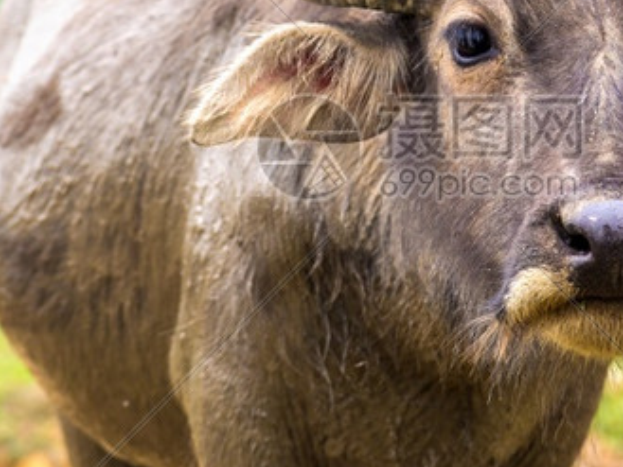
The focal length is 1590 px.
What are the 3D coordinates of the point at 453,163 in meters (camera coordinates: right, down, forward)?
(0.32, -0.16, 3.61)

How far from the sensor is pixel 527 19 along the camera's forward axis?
3485mm

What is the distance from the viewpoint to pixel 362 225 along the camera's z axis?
3.89 m

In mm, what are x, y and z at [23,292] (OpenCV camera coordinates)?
(-951, 192, 5364)

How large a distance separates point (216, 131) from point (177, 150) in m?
0.89

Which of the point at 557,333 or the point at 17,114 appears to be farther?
the point at 17,114

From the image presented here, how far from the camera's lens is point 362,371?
13.2ft

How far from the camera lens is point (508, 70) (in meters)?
3.48

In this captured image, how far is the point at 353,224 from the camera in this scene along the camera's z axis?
12.8ft

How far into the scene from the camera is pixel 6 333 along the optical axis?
5.74 metres

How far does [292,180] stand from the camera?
3.99 m

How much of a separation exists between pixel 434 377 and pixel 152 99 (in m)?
1.35

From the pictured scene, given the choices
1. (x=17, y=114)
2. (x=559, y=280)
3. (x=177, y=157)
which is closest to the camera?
(x=559, y=280)

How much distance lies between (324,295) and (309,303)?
42 mm

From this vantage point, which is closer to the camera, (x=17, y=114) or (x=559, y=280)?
(x=559, y=280)

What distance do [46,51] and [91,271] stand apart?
1112 millimetres

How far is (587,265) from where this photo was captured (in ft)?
10.2

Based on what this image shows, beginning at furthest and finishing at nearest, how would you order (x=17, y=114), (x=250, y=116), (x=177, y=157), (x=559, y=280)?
1. (x=17, y=114)
2. (x=177, y=157)
3. (x=250, y=116)
4. (x=559, y=280)

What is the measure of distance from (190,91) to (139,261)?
54cm

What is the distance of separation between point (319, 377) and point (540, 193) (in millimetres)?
974

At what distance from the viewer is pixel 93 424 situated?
5.39 m

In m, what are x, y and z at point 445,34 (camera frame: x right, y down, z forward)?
(0.30, -0.45, 3.58)
